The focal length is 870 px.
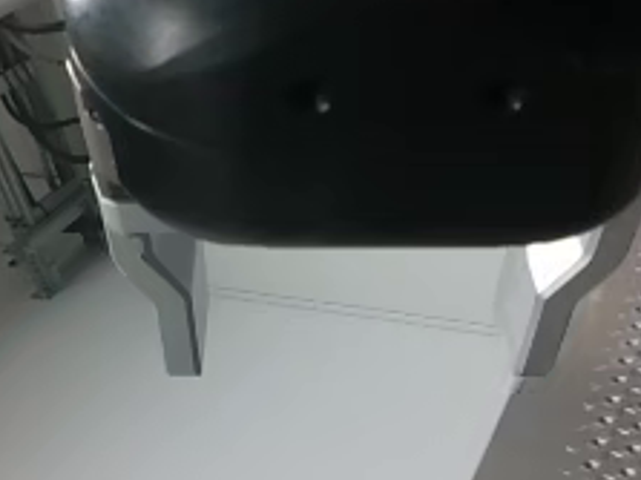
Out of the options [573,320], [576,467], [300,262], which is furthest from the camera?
[300,262]

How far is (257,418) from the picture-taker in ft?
5.38

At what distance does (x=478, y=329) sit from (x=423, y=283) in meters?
0.14

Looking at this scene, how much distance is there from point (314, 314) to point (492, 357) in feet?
1.34

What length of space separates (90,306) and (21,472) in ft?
1.73

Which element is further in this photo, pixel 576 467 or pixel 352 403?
pixel 352 403

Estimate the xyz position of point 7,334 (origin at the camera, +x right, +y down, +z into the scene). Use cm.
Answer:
(-74.5, 22.5, 204.2)

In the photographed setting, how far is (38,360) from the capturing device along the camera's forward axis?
193.4cm

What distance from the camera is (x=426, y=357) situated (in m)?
1.71

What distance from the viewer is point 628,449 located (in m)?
0.53

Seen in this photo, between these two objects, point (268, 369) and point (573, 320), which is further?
point (268, 369)

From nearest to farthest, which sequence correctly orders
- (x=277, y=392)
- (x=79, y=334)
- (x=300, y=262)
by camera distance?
(x=277, y=392), (x=300, y=262), (x=79, y=334)

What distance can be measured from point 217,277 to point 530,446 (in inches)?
58.37

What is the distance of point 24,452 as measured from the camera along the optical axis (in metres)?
1.68

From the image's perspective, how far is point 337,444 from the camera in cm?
155.3

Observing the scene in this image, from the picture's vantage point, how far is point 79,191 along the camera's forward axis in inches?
86.39

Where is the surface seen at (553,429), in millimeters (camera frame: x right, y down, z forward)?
(147, 120, 552)

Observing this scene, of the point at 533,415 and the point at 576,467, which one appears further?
the point at 533,415

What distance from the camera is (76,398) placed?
1796mm

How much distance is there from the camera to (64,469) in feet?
5.31

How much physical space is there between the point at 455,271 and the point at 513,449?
3.767ft

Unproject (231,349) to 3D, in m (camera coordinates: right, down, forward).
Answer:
(-0.189, 0.232, 1.835)

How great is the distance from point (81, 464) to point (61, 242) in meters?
0.76
